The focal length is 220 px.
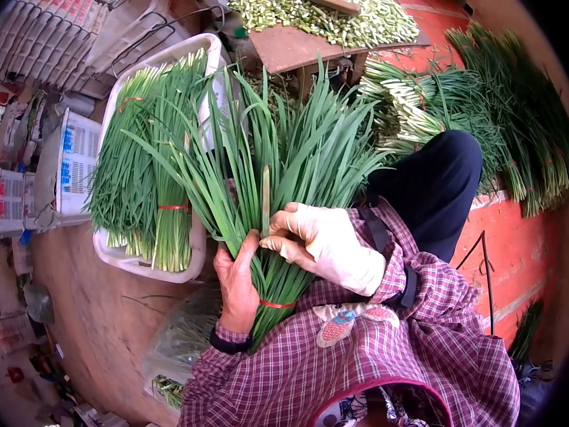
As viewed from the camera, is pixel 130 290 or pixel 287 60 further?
pixel 130 290

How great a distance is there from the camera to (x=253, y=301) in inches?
11.47

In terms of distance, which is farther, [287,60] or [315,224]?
[287,60]

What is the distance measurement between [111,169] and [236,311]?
550 mm

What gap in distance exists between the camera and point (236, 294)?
0.27m

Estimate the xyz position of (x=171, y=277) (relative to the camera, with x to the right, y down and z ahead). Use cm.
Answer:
(-25.5, 14.7, 43.7)

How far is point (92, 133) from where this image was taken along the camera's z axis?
898 mm

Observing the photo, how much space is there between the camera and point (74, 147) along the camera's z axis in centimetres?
75.2

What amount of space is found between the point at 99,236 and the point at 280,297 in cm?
65.2

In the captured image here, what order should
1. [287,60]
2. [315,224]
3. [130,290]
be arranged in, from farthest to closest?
[130,290], [287,60], [315,224]

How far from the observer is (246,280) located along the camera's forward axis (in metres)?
0.28

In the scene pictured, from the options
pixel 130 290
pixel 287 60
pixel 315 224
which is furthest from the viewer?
pixel 130 290

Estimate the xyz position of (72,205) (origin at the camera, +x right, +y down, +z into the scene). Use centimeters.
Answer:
(-101.3, -4.4, 67.2)

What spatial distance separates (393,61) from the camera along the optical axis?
66.8cm

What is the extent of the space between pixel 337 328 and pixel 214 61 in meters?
0.61

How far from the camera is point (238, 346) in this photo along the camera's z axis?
0.28 m

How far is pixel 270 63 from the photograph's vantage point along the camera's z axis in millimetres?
354

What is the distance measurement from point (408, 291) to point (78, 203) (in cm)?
127.6

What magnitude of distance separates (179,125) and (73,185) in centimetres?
92.1

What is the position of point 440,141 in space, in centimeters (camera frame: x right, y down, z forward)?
(27.1, -12.2, 28.7)

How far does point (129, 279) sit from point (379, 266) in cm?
117.3

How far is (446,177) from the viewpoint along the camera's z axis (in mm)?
281
